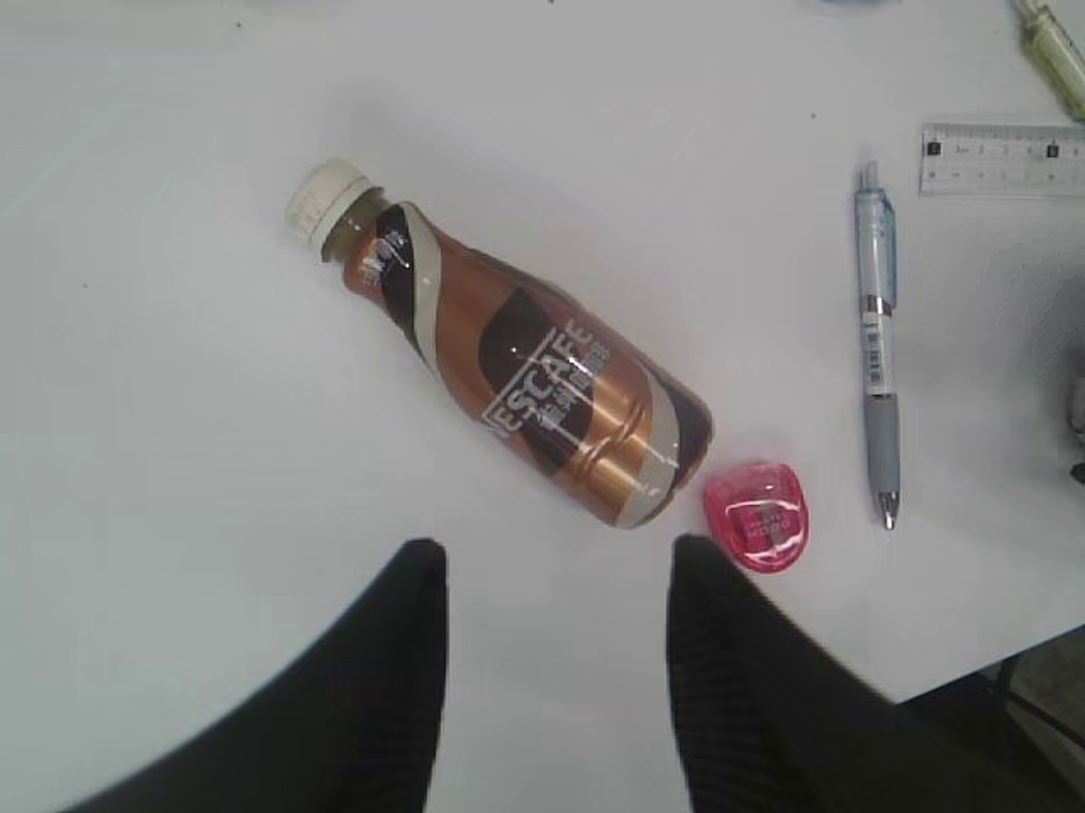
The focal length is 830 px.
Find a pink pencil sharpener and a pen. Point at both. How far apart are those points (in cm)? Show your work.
Pink pencil sharpener: pixel (758, 517), depth ≈ 32.6 cm
Pen: pixel (877, 363), depth ≈ 33.9 cm
Difference in the image plane ≈ 7.9 cm
Depth difference = 33.9 - 32.6 = 1.3 cm
Total distance = √(difference in the image plane² + depth difference²) = √(7.9² + 1.3²) = 8.0 cm
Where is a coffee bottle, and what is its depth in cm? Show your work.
Location: (511, 381)
Edge pixels: (305, 183), (682, 485)
Size in the image = √((682 - 305)² + (485 - 183)²) = 483 px
Actual size ≈ 16.4 cm
Distance = focal length · actual size / size in the image = 830 · 16.4 / 483 = 28.2 cm
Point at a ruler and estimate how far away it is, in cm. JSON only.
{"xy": [1004, 156], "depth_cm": 34.8}
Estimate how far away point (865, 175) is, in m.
0.344
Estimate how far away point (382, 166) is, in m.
0.325
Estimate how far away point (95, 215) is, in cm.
31.4
